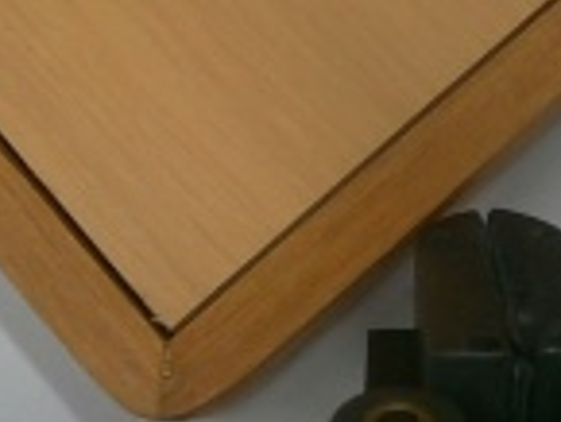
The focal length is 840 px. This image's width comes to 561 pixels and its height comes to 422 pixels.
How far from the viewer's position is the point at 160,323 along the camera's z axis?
10.6 cm

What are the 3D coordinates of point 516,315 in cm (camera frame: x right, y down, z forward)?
(2.2, 1.0, 7.7)

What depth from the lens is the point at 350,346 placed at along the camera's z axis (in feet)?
0.335

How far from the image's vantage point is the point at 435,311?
0.258 feet

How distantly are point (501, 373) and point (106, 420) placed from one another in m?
0.063

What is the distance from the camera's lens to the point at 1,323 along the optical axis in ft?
0.398

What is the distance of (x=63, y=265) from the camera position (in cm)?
10.8

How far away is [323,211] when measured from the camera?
4.11 inches

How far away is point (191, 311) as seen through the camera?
104mm

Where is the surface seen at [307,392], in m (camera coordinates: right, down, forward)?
(0.004, 0.024, 0.114)

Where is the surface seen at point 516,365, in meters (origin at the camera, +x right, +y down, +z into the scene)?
(0.021, 0.014, 0.072)

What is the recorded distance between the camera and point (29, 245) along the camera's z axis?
10.9 centimetres

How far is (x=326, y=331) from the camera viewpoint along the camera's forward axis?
0.100m
